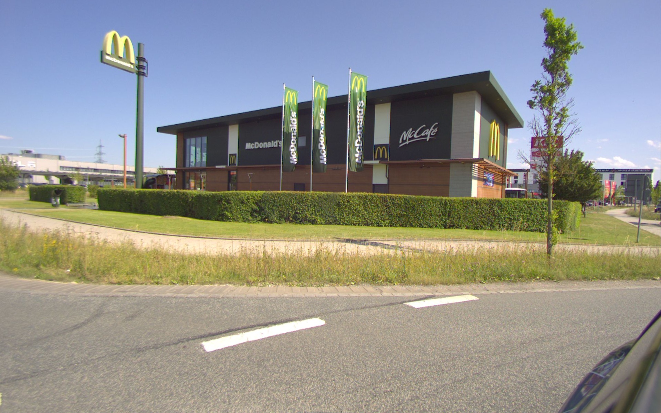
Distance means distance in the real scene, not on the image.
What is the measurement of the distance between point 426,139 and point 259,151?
18.0m

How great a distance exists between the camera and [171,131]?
4547 cm

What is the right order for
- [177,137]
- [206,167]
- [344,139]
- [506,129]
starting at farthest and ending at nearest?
[177,137] → [206,167] → [506,129] → [344,139]

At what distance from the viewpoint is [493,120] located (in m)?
27.6

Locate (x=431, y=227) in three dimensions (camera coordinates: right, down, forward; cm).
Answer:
(522, 119, 1690)

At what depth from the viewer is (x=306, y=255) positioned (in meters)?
7.84

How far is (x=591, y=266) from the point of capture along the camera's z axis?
7880 millimetres

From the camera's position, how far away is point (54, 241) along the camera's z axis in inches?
356

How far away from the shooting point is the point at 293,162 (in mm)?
28163

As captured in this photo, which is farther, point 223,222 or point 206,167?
point 206,167

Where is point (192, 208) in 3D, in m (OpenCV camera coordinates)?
(-7.20, 0.29, 18.48)

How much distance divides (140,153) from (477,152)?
1635 inches

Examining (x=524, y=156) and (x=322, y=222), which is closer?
(x=524, y=156)

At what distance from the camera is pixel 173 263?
7.74 m

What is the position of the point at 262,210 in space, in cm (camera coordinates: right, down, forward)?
(-316, 36, 1700)

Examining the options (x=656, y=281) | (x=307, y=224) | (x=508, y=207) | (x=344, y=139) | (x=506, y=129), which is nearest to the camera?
(x=656, y=281)

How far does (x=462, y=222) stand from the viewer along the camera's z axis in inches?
687

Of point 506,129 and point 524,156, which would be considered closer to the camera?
point 524,156

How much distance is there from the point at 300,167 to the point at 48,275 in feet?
86.8

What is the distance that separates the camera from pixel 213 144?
40.8 metres

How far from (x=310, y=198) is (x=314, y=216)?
88 cm

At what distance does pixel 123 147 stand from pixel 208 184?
1401 cm

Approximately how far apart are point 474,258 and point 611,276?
2707 mm
